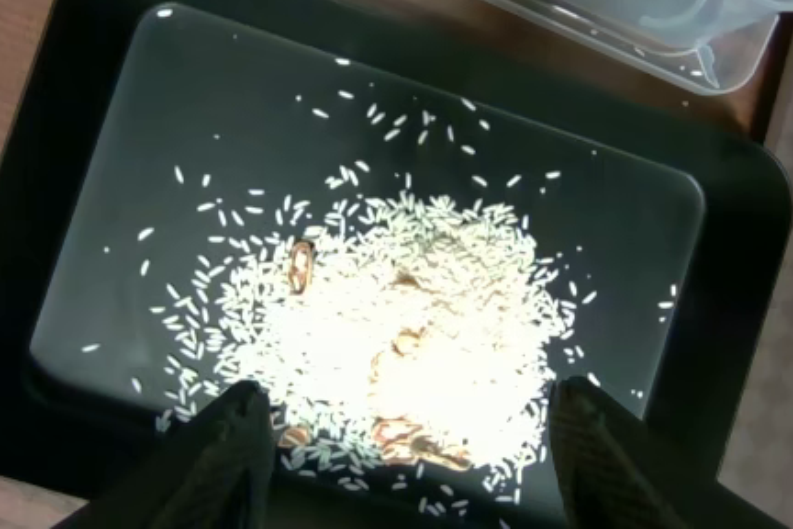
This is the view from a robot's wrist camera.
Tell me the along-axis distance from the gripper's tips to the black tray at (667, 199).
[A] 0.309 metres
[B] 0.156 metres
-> B
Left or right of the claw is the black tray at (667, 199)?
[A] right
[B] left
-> A
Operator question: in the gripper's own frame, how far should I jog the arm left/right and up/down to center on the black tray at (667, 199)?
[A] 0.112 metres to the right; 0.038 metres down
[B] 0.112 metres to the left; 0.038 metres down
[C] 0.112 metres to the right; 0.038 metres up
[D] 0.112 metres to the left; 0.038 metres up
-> A
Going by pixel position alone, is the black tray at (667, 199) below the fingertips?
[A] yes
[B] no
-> B
